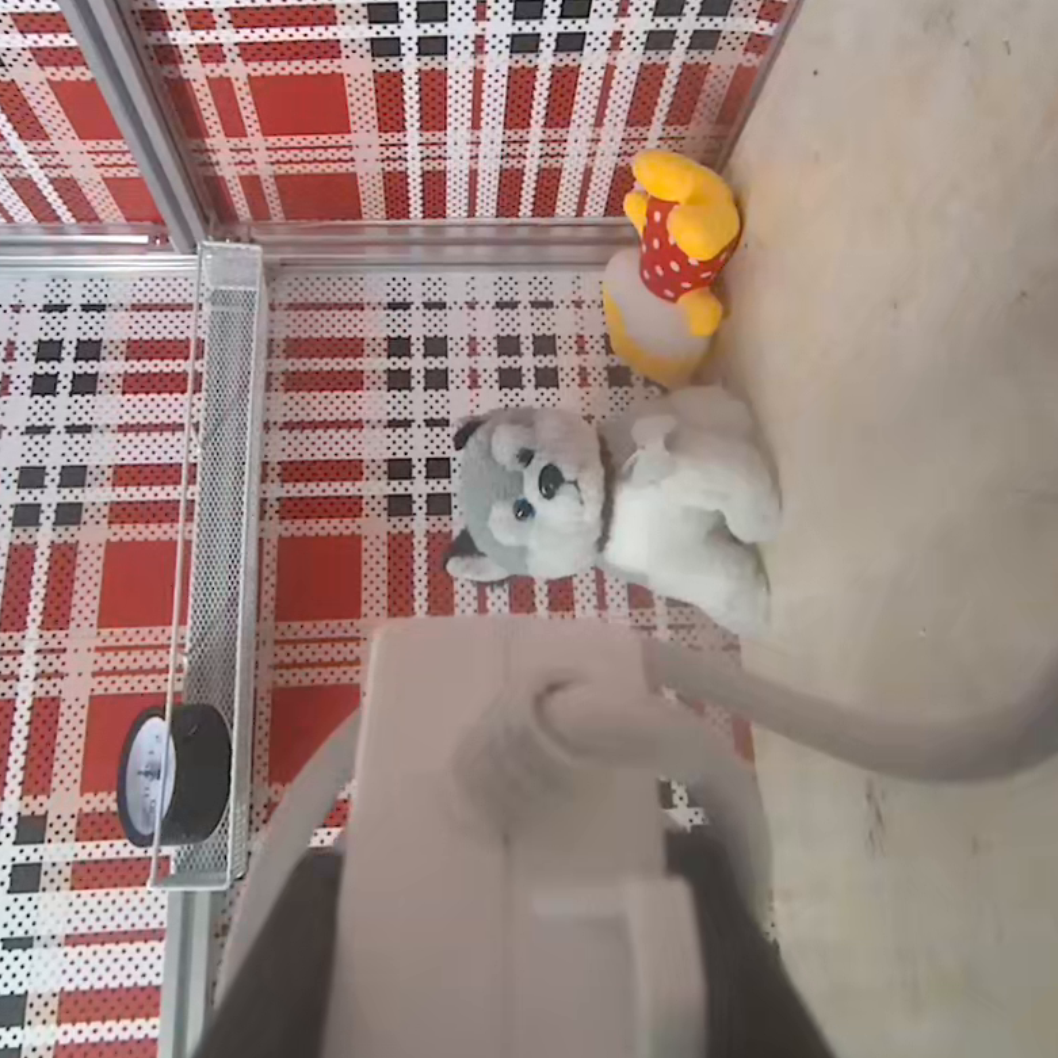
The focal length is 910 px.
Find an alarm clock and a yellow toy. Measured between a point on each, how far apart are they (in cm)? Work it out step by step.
Alarm clock: at (175, 770), depth ≈ 61.0 cm
Yellow toy: at (663, 306), depth ≈ 73.9 cm
Difference across the image ≈ 46.3 cm
Depth difference = 73.9 − 61.0 = 12.9 cm
Distance = √(difference across the image² + depth difference²) = √(46.3² + 12.9²) = 48.1 cm
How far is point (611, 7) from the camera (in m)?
0.65
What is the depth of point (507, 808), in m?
0.09
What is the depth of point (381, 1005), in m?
0.08
